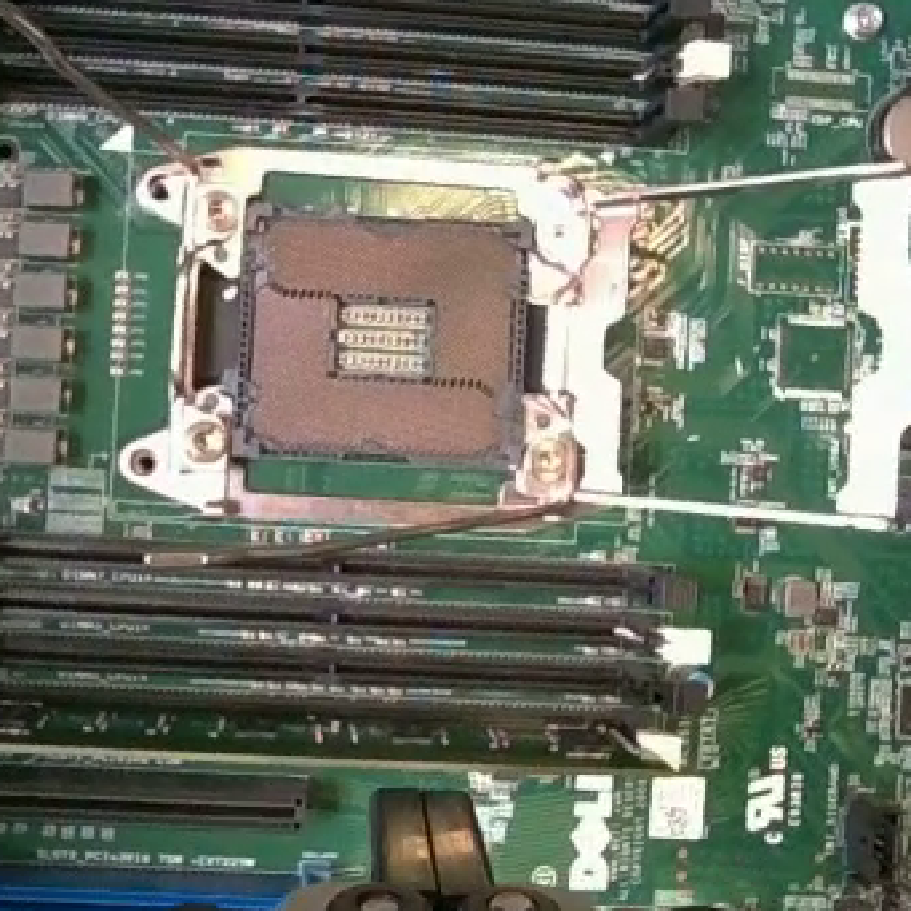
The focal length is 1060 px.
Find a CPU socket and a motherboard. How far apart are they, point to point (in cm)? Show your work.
CPU socket: at (388, 337), depth ≈ 21.8 cm
Motherboard: at (826, 345), depth ≈ 22.4 cm
Offset across the image ≈ 9.4 cm
Depth offset = 22.4 − 21.8 = 0.6 cm
Distance = √(offset across the image² + depth offset²) = √(9.4² + 0.6²) = 9.4 cm
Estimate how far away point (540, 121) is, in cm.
21.8
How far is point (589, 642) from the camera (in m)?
0.216
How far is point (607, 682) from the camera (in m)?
0.214
